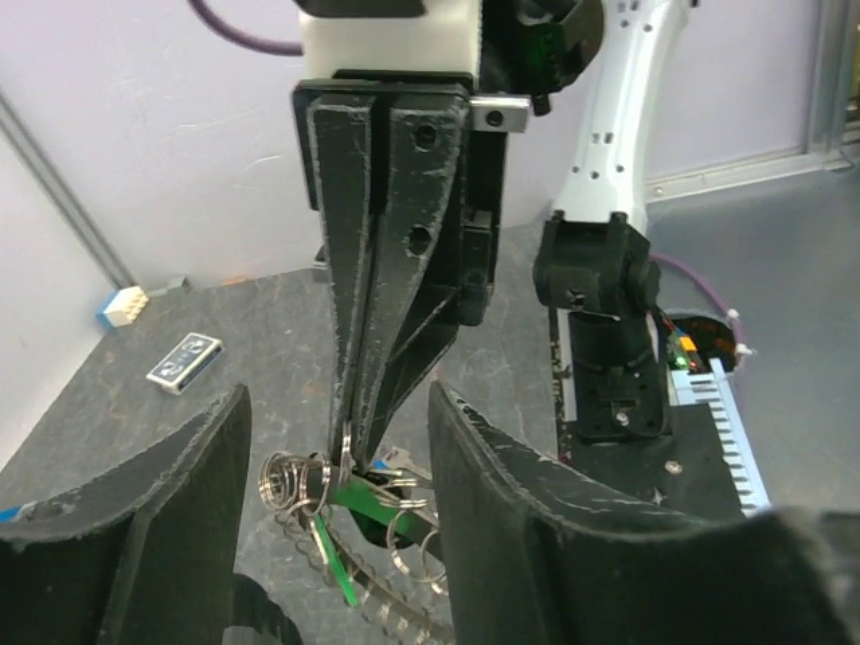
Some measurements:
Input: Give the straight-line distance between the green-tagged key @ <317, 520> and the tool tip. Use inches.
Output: Looks like 2.7 inches.
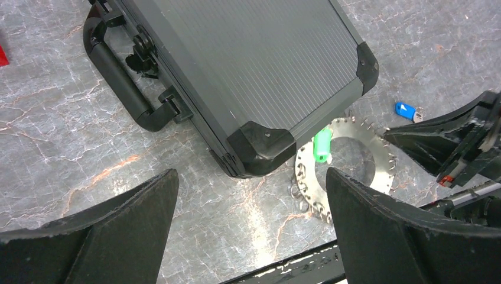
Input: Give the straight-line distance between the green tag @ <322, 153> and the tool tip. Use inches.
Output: Looks like 8.6 inches.
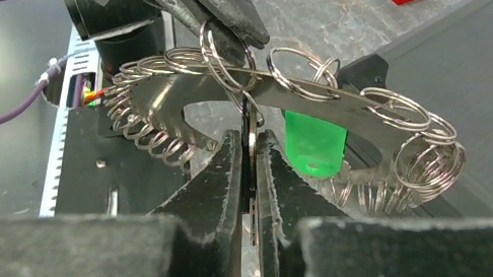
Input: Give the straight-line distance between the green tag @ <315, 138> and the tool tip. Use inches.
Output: Looks like 0.9 inches.
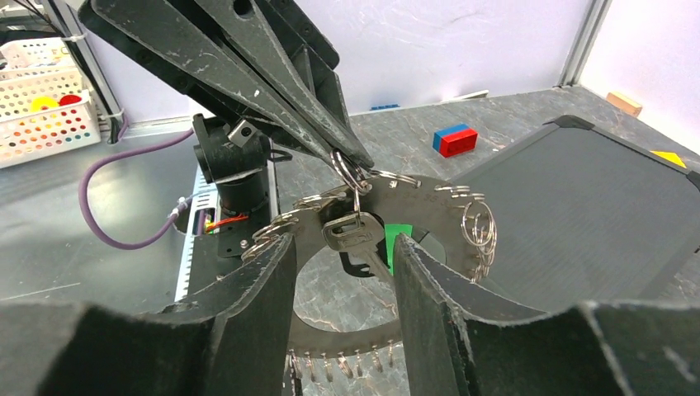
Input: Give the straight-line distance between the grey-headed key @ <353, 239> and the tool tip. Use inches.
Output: Looks like 0.5 inches.
